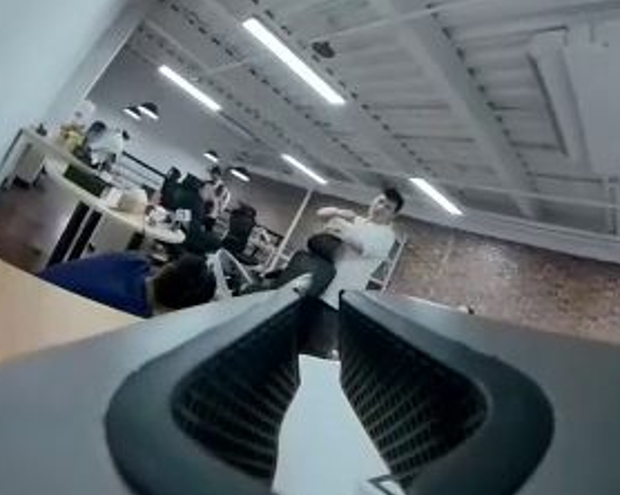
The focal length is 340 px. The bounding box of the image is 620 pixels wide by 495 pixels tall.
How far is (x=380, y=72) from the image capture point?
10.687 feet

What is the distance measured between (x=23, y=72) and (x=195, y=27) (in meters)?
3.37

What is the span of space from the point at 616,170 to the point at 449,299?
11.555 feet

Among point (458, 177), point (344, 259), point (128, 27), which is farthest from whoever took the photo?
point (458, 177)

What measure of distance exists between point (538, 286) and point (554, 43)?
4091mm

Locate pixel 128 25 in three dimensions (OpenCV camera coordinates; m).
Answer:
(-2.378, -2.620, 3.299)

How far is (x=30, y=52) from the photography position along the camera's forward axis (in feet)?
4.21

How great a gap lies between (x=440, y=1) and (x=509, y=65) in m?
0.85

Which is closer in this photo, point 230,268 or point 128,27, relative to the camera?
point 230,268

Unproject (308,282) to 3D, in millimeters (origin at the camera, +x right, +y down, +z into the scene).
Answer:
(-7, 204, 2039)

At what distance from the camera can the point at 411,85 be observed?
10.616 feet

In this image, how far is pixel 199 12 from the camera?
139.70 inches

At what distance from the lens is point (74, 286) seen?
117.2 centimetres

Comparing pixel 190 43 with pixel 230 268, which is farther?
pixel 190 43

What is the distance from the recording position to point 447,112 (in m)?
3.44

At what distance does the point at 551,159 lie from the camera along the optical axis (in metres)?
3.33

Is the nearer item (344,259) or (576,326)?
(344,259)

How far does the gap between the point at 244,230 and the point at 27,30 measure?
174.50 inches

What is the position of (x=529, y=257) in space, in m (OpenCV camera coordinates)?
(3.392, 0.340, 4.852)

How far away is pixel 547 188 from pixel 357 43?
3385 millimetres

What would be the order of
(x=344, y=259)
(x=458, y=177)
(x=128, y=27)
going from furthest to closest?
(x=458, y=177) → (x=128, y=27) → (x=344, y=259)

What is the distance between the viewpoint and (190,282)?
1315 millimetres

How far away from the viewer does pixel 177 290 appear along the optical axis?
4.246 feet
